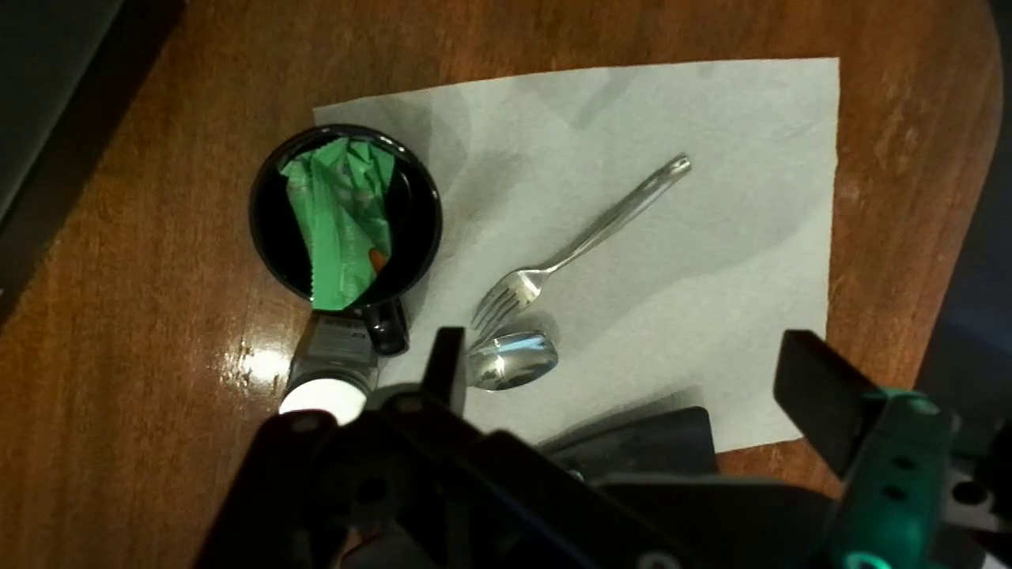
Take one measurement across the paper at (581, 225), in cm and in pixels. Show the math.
Physical size ≈ 23.6 cm
Edges: (575, 70), (589, 423)
Size in the image = √((589 − 575)² + (423 − 70)²) = 353 px
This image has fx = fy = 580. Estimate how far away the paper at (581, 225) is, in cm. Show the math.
Distance from the camera = focal length × physical size / size in the image = 580 × 23.6 / 353 = 38.8 cm
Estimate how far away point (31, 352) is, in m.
0.326
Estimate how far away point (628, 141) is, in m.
0.371
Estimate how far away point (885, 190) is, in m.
0.426
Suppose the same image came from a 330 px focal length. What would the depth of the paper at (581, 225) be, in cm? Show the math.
Distance from the camera = focal length × physical size / size in the image = 330 × 23.6 / 353 = 22.1 cm
